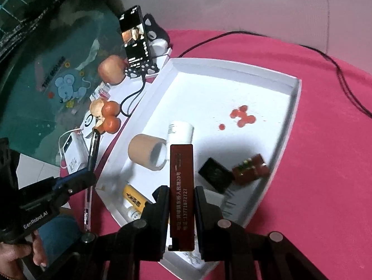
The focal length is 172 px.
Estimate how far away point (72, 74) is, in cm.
40.3
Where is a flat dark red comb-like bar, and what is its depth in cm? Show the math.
Position in the image: (180, 180)
Endpoints: (169, 197), (193, 197)
Span in pixels = 193 − 169 = 24 px
Actual span ≈ 1.5 cm
Depth = focal length × actual span ÷ span in pixels = 172 × 1.5 ÷ 24 = 10.8 cm
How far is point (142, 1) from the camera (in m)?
0.353
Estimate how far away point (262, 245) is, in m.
0.064
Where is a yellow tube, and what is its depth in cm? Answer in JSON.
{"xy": [135, 198], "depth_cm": 27.4}
